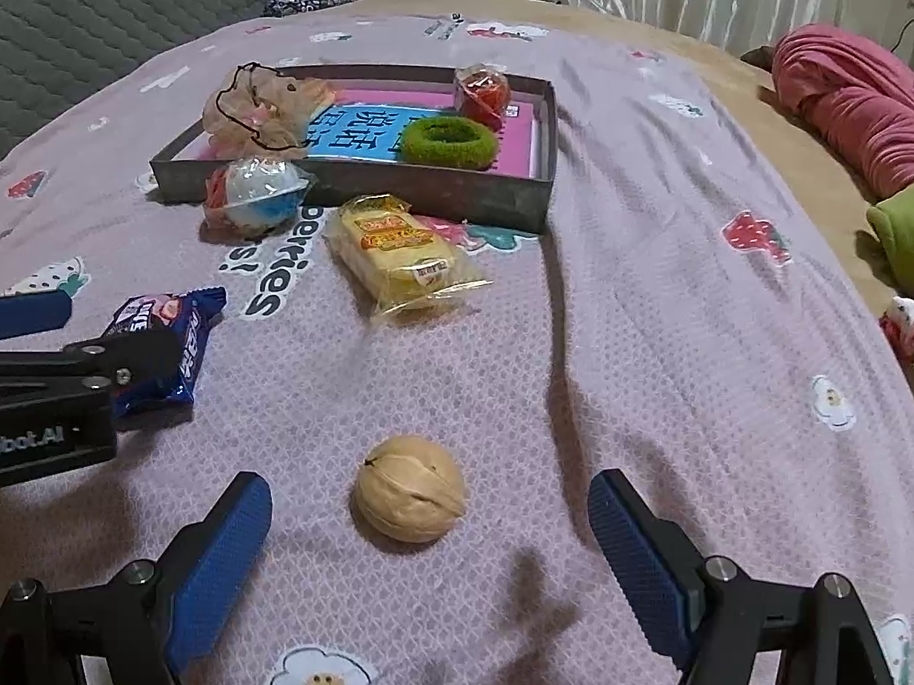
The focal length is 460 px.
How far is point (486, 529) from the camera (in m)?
0.146
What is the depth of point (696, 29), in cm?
175.3
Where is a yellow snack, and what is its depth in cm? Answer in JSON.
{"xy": [401, 260], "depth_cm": 19.5}
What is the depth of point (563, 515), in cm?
15.0
